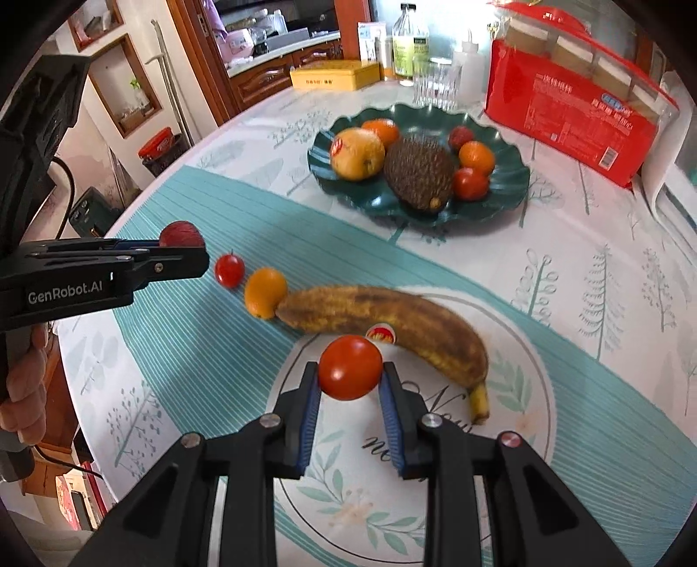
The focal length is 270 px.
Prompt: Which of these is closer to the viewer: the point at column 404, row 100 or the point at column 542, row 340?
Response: the point at column 542, row 340

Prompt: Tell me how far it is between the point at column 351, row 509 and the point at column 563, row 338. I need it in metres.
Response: 0.197 meters

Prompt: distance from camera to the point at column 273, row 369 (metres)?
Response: 0.179 meters

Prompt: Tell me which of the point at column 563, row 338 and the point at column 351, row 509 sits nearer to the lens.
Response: the point at column 351, row 509

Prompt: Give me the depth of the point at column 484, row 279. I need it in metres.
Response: 0.191 meters

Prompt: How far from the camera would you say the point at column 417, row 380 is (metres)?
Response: 0.163 meters

